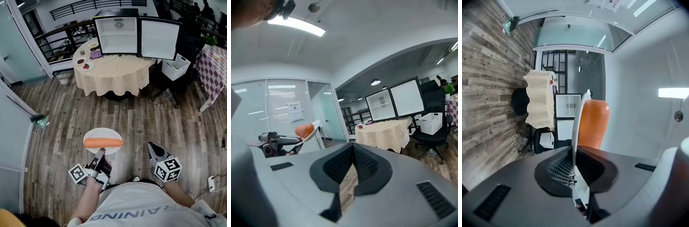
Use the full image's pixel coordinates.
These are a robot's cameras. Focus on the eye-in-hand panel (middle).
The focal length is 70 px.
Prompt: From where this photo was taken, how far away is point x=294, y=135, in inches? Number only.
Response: 52.9

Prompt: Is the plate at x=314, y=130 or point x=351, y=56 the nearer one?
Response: plate at x=314, y=130

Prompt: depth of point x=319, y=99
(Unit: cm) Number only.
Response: 293.0

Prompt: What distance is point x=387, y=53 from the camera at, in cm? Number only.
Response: 105.2

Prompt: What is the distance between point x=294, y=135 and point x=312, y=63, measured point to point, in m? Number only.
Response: 2.287

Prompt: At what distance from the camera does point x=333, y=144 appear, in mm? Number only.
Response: 2465

